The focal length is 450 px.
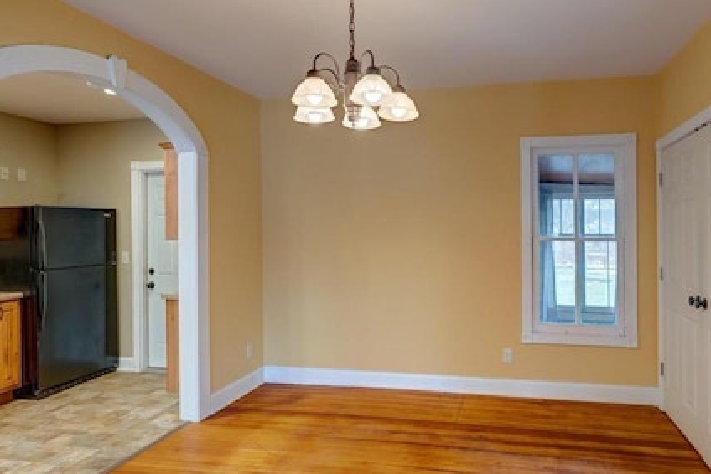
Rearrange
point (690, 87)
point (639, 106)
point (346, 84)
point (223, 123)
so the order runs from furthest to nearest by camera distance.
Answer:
point (223, 123) → point (639, 106) → point (690, 87) → point (346, 84)

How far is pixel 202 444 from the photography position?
327cm

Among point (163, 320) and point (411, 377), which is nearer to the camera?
point (411, 377)

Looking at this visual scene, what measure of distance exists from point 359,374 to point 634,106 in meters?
3.33

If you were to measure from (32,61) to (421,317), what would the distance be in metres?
3.09

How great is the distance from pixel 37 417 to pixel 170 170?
2.17m

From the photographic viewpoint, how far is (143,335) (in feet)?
16.8

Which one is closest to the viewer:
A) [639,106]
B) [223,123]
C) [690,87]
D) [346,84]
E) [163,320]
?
[346,84]

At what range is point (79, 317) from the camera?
478 cm

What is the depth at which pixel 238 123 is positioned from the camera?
4.16m

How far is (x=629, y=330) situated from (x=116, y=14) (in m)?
4.16

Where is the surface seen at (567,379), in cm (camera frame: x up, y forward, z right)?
(-121, 358, 180)

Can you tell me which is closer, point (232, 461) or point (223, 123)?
point (232, 461)

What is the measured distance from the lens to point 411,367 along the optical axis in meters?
4.04

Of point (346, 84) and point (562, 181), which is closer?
point (346, 84)

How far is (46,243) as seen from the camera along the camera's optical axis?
4495 mm

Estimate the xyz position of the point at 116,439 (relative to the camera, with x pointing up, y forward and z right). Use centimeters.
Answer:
(-141, 345, -161)

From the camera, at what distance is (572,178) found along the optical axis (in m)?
3.57

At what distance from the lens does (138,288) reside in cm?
514

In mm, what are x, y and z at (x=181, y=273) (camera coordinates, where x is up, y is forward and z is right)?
(-277, 3677, -1276)

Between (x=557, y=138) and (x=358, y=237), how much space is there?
196 centimetres

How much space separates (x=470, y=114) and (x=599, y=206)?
53.3 inches

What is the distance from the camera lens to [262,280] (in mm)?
4500
